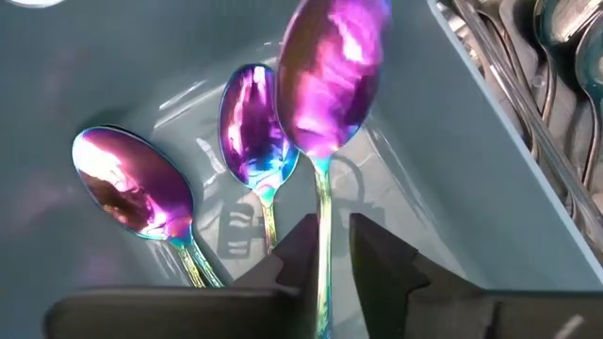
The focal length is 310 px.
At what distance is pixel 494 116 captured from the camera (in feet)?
0.343

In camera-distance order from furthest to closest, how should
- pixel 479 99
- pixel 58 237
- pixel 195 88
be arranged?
pixel 195 88, pixel 58 237, pixel 479 99

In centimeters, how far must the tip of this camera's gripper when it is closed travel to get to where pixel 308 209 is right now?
6.4

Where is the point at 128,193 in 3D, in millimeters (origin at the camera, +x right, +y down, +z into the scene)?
(-86, 10, 148)

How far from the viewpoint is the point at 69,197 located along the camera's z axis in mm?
146

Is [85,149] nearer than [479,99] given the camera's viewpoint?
No

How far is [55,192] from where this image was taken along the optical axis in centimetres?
14.1

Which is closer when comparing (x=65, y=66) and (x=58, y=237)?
(x=65, y=66)

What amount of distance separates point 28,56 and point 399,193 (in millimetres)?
173

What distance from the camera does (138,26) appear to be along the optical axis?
0.117 metres

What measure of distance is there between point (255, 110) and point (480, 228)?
0.122 meters

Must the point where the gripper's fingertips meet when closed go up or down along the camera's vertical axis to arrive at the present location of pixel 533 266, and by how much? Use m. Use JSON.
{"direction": "down", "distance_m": 0.020}

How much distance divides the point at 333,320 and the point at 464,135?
119 millimetres

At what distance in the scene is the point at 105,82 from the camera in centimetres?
13.2

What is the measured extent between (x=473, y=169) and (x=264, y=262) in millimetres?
101

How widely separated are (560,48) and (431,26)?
0.422 ft

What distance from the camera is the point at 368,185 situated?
0.175 meters

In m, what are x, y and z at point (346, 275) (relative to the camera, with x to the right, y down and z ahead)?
(0.024, 0.058, 0.172)

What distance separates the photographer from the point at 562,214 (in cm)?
10.3

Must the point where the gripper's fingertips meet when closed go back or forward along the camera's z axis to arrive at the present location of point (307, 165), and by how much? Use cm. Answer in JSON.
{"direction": "forward", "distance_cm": 6.4}

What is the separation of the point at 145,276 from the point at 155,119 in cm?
8.6

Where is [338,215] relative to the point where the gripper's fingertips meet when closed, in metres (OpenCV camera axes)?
(0.009, 0.005, 0.064)

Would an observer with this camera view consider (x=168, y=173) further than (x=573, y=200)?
No

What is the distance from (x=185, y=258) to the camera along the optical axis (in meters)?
0.168

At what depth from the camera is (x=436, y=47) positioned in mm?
110

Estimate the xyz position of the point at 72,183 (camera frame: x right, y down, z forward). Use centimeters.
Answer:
(-11.3, 0.5, 14.7)

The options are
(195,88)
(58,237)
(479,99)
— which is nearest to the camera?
(479,99)
